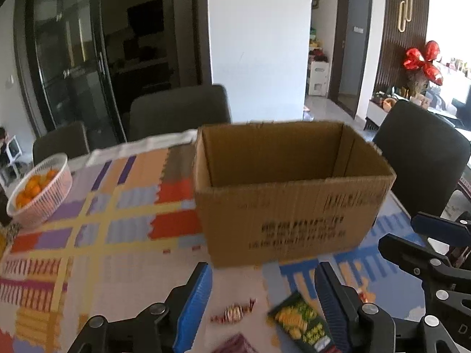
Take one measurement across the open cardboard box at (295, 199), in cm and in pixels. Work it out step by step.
Real size: about 20.8 cm
Edges: (290, 121), (300, 260)
Size in pixels = sqrt((300 - 290)^2 + (260 - 121)^2) = 139 px
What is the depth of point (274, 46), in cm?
105.6
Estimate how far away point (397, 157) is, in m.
0.689
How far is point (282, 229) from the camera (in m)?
0.259
